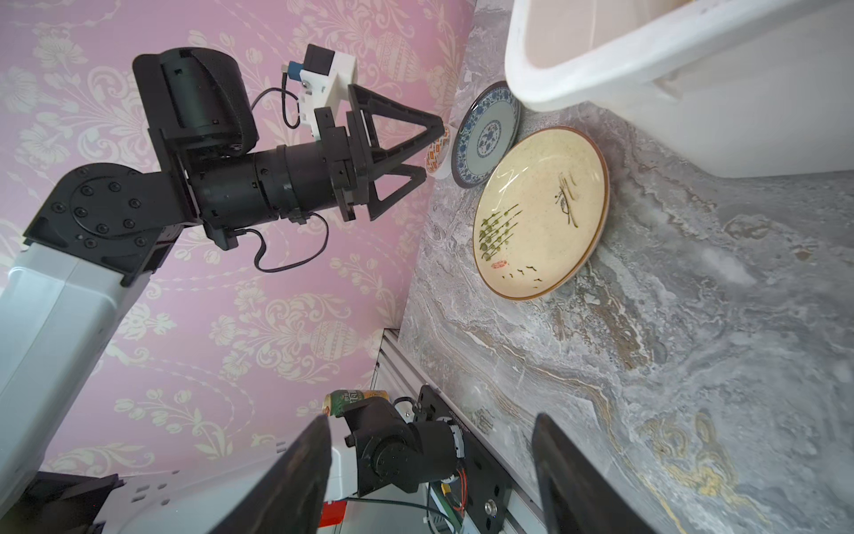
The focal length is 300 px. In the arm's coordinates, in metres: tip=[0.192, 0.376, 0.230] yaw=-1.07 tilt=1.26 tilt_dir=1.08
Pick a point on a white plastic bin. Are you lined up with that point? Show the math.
White plastic bin: at (731, 76)
Going straight down, the gripper lands at: (716, 421)
Gap right in the image ≈ 0.089 m
Gap up in the image ≈ 0.104 m
Image right, in the arm's axes = (cos(yaw), sin(yaw)) = (cos(-1.07), sin(-1.07)) = (0.480, -0.877)
Image up, in the arm's axes = (-sin(yaw), cos(yaw)) = (0.877, 0.480)
Move = gap right × image right + gap up × image up = 0.089 × (0.480, -0.877) + 0.104 × (0.877, 0.480) = (0.134, -0.028) m
New position = tip + move = (0.192, 0.376) + (0.134, -0.028) = (0.326, 0.348) m
Length of the move = √(0.134² + (-0.028)²) = 0.137 m
Lined up (within 0.02 m)? 0.137 ≥ 0.02, so no
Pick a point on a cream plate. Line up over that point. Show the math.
Cream plate: at (547, 193)
Going straight down, the gripper lands at: (716, 421)
Gap right in the image ≈ -0.074 m
Gap up in the image ≈ 0.216 m
Image right, in the arm's axes = (cos(yaw), sin(yaw)) = (cos(-1.07), sin(-1.07)) = (0.480, -0.877)
Image up, in the arm's axes = (-sin(yaw), cos(yaw)) = (0.877, 0.480)
Move = gap right × image right + gap up × image up = -0.074 × (0.480, -0.877) + 0.216 × (0.877, 0.480) = (0.154, 0.169) m
New position = tip + move = (0.192, 0.376) + (0.154, 0.169) = (0.346, 0.545) m
Length of the move = √(0.154² + 0.169²) = 0.229 m
Lined up already (within 0.02 m)? 0.229 ≥ 0.02, so no
